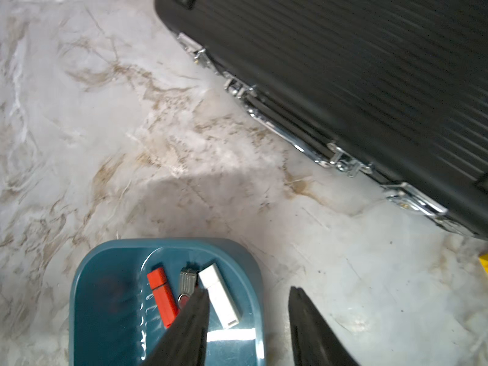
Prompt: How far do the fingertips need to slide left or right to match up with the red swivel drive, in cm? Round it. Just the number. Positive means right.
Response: -10

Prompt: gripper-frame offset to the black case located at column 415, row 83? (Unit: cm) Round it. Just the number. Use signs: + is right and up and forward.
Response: (10, 8, 7)

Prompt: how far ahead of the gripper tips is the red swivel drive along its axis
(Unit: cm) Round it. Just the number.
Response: 9

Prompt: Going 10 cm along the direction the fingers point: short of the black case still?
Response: no

